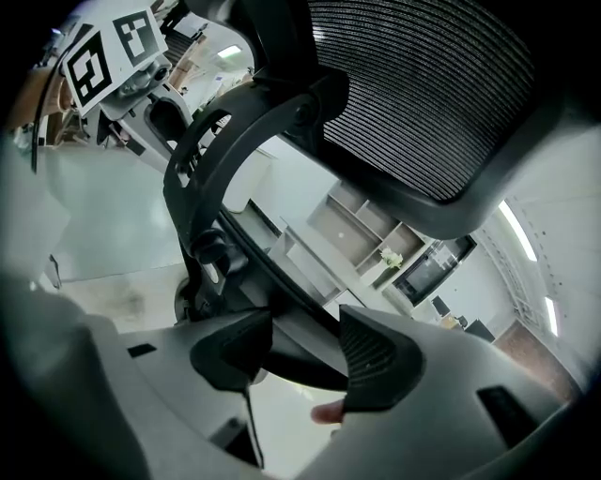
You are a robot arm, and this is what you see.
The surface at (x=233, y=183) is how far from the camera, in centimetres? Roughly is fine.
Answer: 134 centimetres
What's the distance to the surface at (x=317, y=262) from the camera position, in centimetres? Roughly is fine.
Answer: 96 centimetres
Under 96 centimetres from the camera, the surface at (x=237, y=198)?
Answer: nope
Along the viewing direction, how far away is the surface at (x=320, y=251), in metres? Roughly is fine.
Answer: 1.03 metres
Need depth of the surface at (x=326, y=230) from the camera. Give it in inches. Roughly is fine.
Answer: 53 inches
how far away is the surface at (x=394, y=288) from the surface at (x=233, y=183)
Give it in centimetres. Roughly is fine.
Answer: 452 centimetres
